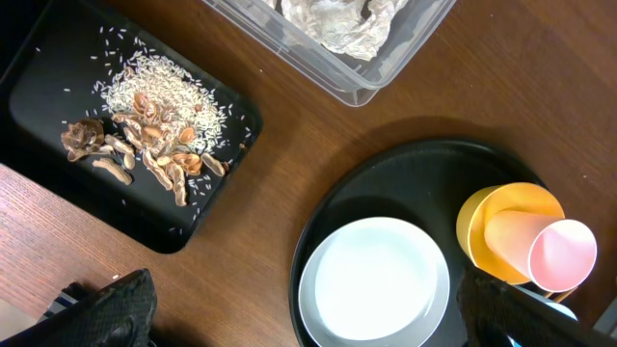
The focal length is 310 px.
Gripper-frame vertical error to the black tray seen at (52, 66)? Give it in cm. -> Up 3.0 cm
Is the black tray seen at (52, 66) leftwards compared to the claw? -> Yes
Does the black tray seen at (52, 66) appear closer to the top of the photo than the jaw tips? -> Yes
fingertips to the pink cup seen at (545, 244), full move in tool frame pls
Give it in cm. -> Right 24.1 cm, down 13.1 cm, forward 18.3 cm
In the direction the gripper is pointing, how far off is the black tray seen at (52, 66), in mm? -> 276 mm
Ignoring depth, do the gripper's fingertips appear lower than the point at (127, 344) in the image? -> No
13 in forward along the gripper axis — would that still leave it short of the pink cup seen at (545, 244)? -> No
